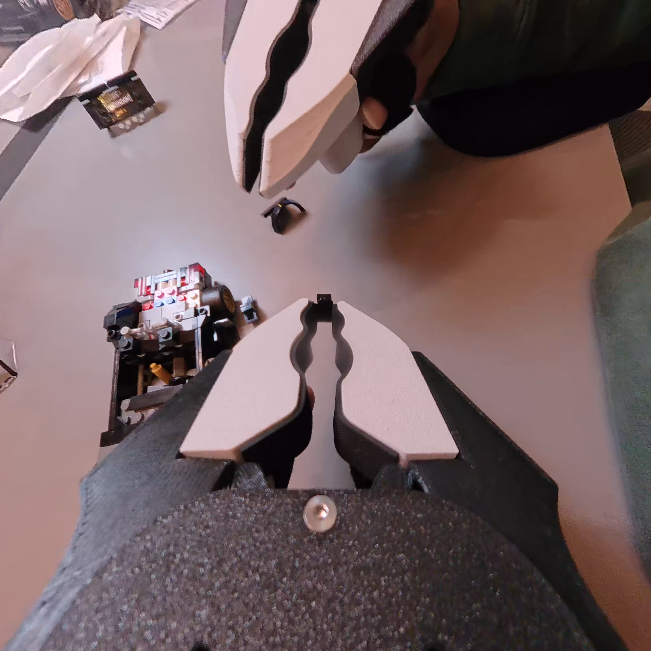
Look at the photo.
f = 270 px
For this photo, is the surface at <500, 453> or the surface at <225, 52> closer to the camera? The surface at <500, 453>
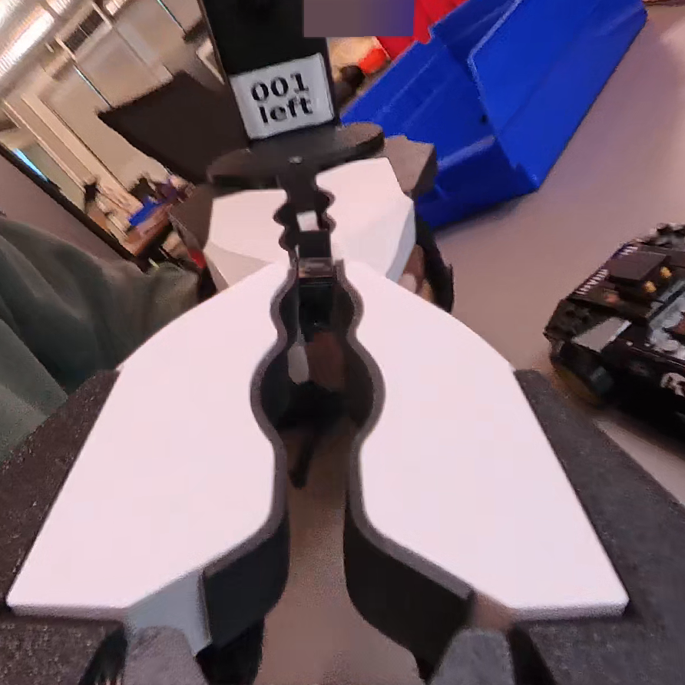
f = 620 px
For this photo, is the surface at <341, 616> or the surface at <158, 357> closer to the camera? The surface at <158, 357>
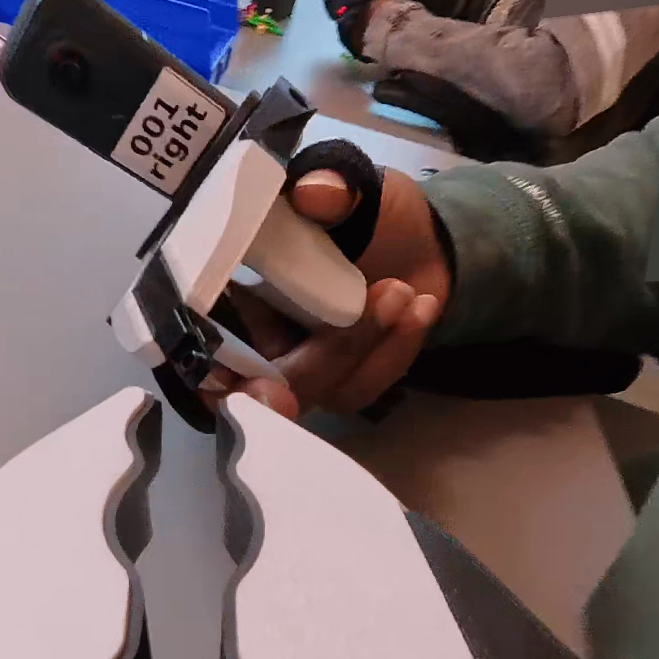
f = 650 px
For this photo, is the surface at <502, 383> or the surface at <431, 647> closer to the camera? The surface at <431, 647>
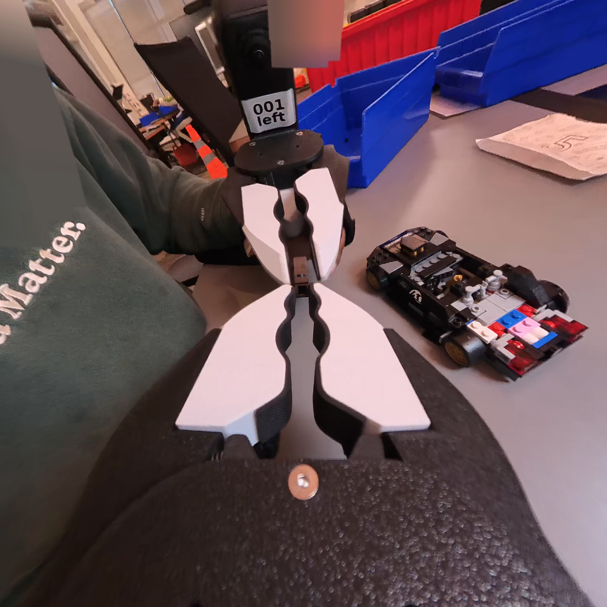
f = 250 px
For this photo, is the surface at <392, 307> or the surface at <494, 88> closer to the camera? The surface at <392, 307>
